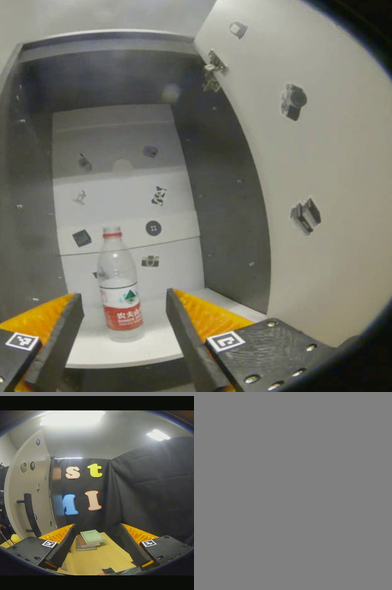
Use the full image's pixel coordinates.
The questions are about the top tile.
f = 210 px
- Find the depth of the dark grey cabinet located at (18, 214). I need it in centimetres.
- about 20.6 cm
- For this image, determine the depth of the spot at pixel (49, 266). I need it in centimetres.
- about 30.1 cm
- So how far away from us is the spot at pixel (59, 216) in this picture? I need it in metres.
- about 0.414 m
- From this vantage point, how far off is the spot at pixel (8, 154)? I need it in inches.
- about 7.3 in
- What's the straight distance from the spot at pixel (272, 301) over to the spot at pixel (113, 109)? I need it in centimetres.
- about 69.6 cm
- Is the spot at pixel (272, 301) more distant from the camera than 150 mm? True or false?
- true
